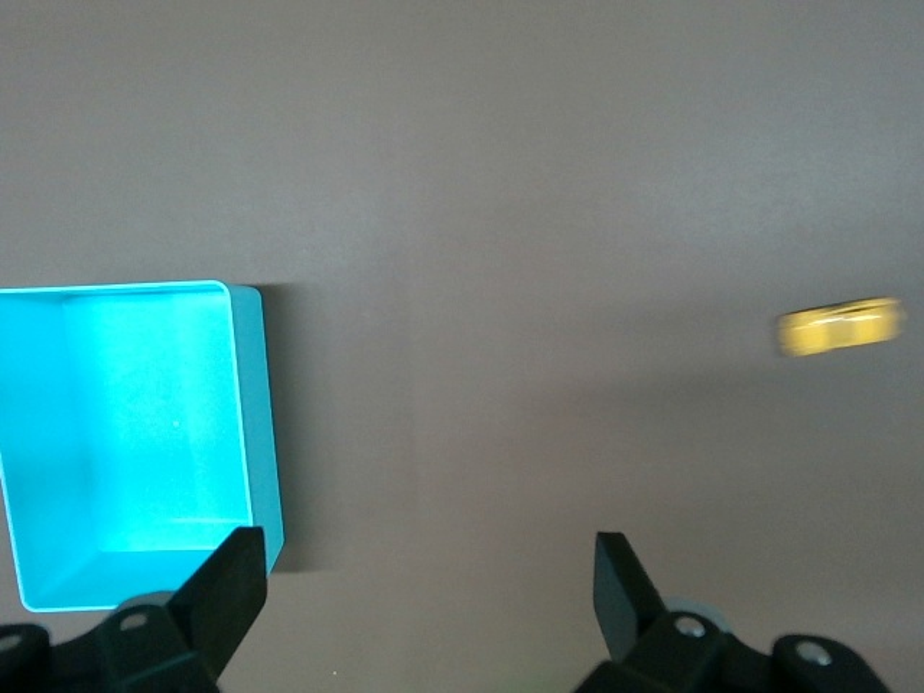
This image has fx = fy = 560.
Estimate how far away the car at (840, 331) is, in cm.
61.0
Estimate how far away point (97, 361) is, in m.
0.621
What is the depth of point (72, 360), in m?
0.620
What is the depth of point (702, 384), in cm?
61.3
